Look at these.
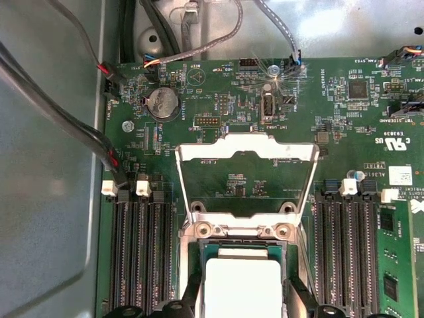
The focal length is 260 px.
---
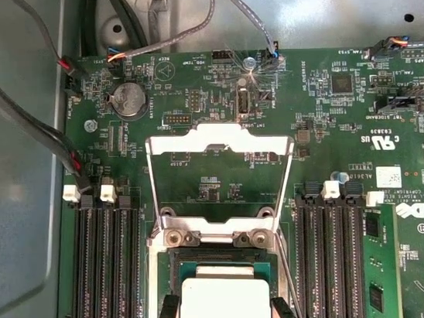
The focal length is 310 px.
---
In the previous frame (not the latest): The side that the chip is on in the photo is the right.
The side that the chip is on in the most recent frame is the right.
